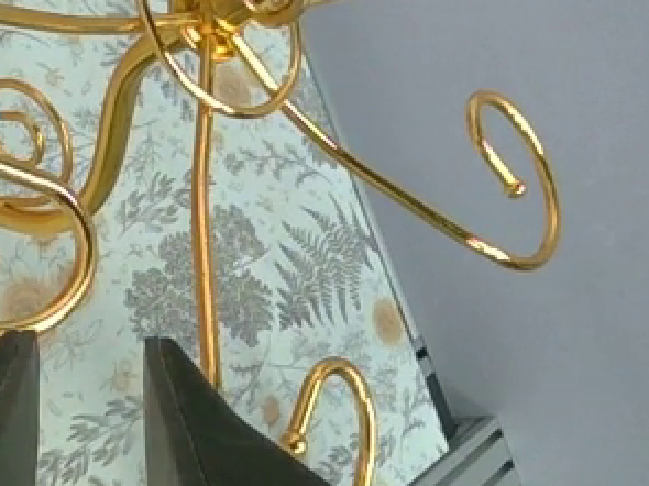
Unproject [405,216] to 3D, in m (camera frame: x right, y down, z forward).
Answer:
(0.068, -0.024, 0.896)

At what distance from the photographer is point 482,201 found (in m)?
0.871

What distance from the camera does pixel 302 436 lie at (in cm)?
70.6

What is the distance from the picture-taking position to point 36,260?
555mm

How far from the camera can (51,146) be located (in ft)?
1.922

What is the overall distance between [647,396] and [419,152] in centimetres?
27.3

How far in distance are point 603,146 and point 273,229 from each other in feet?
0.885

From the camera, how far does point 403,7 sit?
86.4 cm

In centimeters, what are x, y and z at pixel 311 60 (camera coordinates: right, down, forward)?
(-1.6, -17.3, 91.2)

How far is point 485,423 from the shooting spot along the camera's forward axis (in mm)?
910

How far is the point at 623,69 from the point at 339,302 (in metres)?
0.278

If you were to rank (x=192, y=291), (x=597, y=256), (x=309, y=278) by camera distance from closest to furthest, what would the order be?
1. (x=192, y=291)
2. (x=309, y=278)
3. (x=597, y=256)

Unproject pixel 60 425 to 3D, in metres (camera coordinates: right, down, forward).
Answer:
(-0.155, 0.108, 0.540)

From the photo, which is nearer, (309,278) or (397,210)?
(309,278)

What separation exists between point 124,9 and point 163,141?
0.333 ft

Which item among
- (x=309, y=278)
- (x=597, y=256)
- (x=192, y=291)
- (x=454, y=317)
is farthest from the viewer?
(x=454, y=317)

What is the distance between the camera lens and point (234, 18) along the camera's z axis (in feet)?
0.766

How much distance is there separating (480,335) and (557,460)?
12.6 cm

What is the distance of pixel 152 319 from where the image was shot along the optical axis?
24.43 inches

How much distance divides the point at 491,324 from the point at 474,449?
11.2 centimetres

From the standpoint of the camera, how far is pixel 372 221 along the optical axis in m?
0.867

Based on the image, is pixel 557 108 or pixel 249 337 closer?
pixel 249 337
